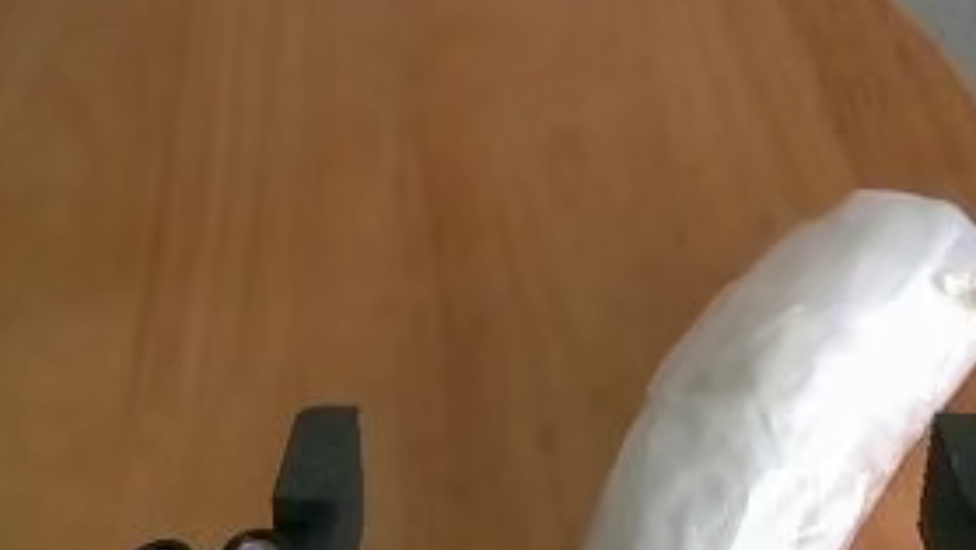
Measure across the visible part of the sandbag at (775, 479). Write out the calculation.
True size ≈ 4.7 cm
Edges: (644, 398), (859, 530)
Size in pixels = √((859 - 644)² + (530 - 398)²) = 252 px
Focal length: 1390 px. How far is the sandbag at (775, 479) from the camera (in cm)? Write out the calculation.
Distance from the camera = focal length × true size / size in pixels = 1390 × 4.7 / 252 = 25.9 cm
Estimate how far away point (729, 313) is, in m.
0.271
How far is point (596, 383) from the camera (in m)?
0.323
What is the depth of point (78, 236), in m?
0.414
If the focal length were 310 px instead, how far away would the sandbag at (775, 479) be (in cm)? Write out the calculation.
Distance from the camera = focal length × true size / size in pixels = 310 × 4.7 / 252 = 5.8 cm
